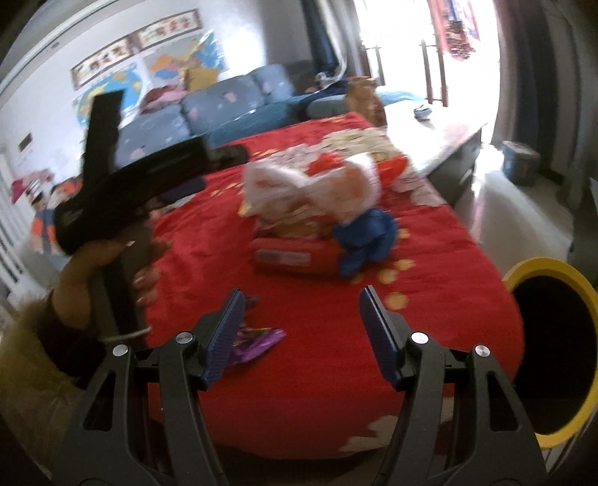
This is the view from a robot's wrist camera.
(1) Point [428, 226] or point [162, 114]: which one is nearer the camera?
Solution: That's point [428, 226].
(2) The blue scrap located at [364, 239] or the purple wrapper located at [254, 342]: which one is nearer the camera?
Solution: That's the purple wrapper.
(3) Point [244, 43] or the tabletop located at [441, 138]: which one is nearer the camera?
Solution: That's the tabletop located at [441, 138].
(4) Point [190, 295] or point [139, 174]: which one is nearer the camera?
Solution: That's point [139, 174].
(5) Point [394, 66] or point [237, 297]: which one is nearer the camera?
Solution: That's point [237, 297].
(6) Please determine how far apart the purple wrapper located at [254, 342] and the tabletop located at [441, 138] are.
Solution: Best guess: 103.0 centimeters.
